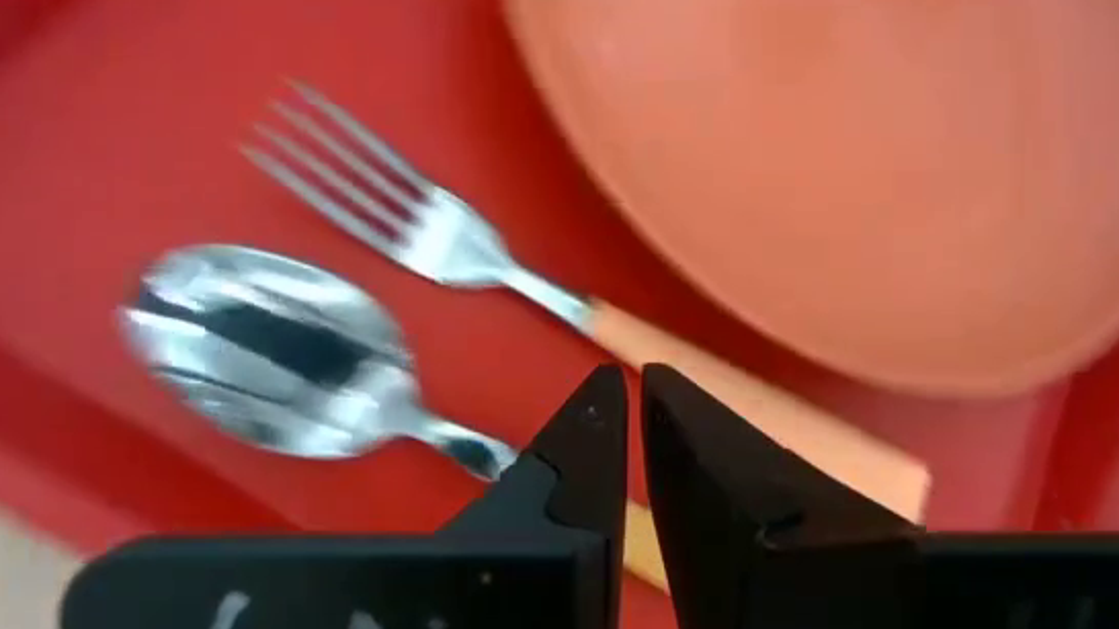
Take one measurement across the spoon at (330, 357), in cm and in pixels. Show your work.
Physical size ≈ 4.4 cm
Opposite edges: (282, 454), (364, 291)
Size in pixels = √((364 - 282)² + (454 - 291)²) = 182 px
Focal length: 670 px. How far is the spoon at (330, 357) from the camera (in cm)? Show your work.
Depth = focal length · physical size / size in pixels = 670 · 4.4 / 182 = 16.2 cm
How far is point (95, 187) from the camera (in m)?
0.163
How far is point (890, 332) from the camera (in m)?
0.205
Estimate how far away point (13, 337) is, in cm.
15.2
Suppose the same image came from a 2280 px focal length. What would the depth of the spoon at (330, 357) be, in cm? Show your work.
Depth = focal length · physical size / size in pixels = 2280 · 4.4 / 182 = 55.1 cm
